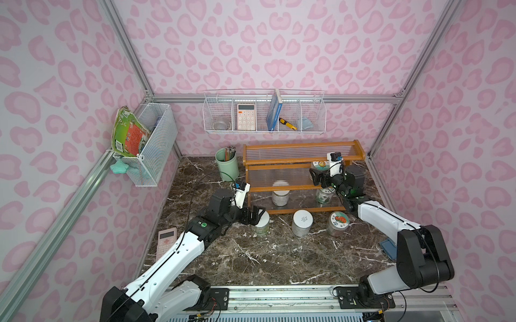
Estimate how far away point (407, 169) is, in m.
0.98
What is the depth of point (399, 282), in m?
0.52
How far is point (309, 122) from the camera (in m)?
1.03
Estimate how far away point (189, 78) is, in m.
0.92
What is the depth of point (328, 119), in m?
1.09
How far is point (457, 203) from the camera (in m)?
0.73
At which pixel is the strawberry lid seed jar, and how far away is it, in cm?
(337, 219), 86.4 cm
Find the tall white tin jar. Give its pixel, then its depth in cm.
(302, 223), 84.5 cm
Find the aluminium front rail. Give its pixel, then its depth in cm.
(248, 303), 73.9 cm
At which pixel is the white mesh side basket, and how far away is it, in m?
(146, 169), 0.742 m
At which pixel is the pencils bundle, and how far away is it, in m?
(230, 151), 1.012 m
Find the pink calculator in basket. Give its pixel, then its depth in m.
(246, 112), 0.954 m
